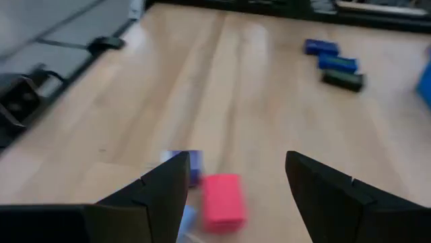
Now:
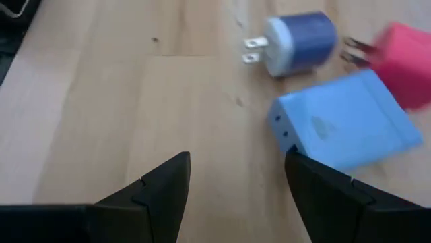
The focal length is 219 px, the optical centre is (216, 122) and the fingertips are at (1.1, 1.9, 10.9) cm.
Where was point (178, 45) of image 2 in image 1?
[116, 156]
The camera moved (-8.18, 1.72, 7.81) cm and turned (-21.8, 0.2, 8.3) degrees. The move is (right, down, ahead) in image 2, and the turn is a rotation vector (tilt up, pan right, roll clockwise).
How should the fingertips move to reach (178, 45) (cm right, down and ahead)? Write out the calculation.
In image 1: (116, 156)
Lens distortion: small
With the camera's turn undone = (116, 156) rotated by (21.8, -0.2, -8.3) degrees = (115, 86)
Shift in x = 115 − 178 = -63 px
Pixels from centre = 115 − 216 = -101 px
Depth = (focal length × move right − pixels from centre × move ahead) / shift = (219 × (-8.18) − (-101) × 7.81) / (-63) = (-1791.42 − (-788.81)) / (-63) = -1002.61 / (-63) = 15.9 cm
Right of the camera = (x − centre x) × depth / focal length = (178 − 216) × 15.9 / 219 = -2.8 cm
Down from the camera = (y − centre y) × depth / focal length = (45 − 122) × 15.9 / 219 = -5.6 cm
From the fingertips = (right, down, depth) − fingertips = (-2.8, -5.6, 15.9) − (1.1, 1.9, 10.9) = (-3.9, -7.5, 5.0) cm
Between the fingers? no
